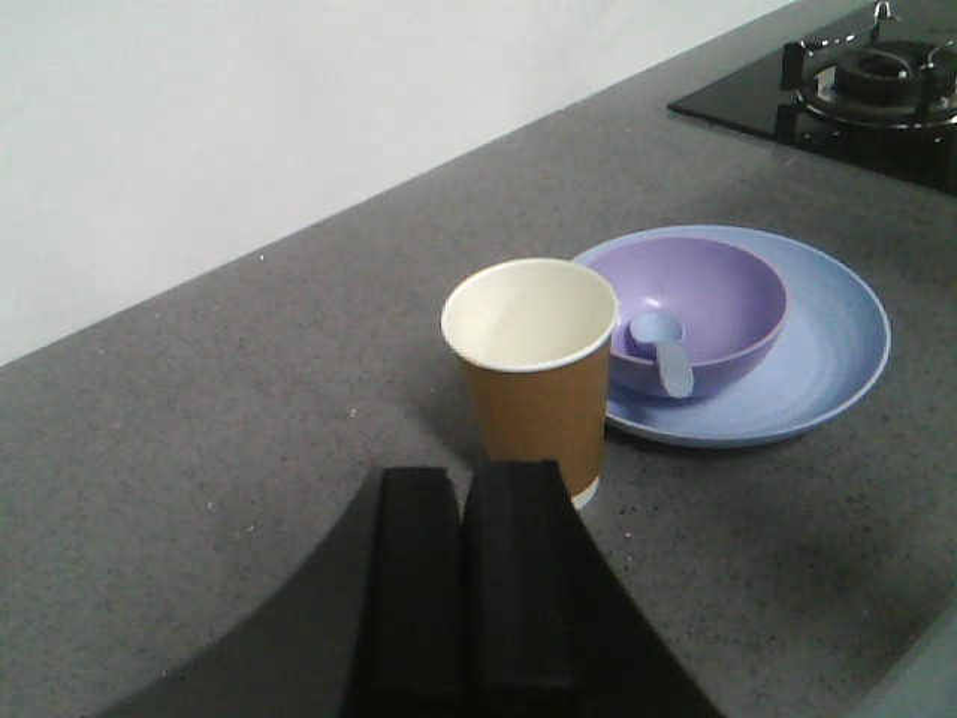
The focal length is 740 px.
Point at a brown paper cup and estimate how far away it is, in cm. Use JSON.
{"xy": [534, 376], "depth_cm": 34.3}
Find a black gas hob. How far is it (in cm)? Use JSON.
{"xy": [838, 81], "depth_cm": 75.6}
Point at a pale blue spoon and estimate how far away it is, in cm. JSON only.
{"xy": [664, 350], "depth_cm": 42.2}
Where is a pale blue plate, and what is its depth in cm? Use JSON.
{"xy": [832, 323], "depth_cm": 49.7}
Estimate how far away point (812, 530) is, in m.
0.391
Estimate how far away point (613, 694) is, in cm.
7.2
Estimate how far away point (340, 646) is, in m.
0.073
